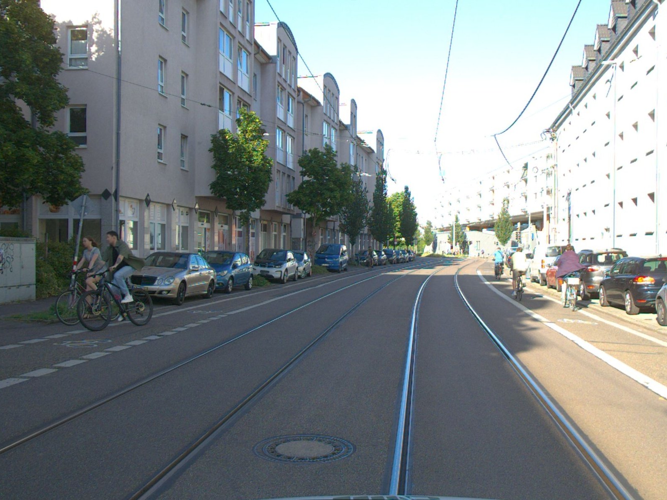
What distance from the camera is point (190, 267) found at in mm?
20385

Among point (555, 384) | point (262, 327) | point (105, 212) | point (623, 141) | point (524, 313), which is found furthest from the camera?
point (623, 141)

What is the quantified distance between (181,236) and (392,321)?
18.5m

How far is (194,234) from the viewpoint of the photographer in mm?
31833

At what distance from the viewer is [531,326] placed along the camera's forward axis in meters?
13.6

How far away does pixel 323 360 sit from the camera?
9226 millimetres

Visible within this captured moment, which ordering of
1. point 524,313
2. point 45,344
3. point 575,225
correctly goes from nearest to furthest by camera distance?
point 45,344 < point 524,313 < point 575,225

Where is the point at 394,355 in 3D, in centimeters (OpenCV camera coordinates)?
(89, 146, 975)

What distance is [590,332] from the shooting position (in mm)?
12986

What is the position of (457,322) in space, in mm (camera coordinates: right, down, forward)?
(2613, 1459, 14176)

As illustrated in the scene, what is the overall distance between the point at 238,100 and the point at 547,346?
27242 mm

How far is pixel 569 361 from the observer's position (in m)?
9.39

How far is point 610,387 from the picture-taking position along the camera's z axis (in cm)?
762

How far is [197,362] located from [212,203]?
83.8ft

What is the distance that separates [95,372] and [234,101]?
27.6 metres

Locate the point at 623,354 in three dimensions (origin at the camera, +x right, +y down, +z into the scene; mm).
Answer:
(4444, 1533, 10218)

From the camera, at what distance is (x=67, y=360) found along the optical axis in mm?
9211

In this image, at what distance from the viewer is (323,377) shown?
26.5ft

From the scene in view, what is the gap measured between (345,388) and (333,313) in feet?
28.5

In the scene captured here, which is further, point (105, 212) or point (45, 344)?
point (105, 212)

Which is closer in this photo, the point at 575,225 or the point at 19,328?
the point at 19,328

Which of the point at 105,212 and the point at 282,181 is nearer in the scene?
the point at 105,212

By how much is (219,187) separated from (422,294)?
1224 cm
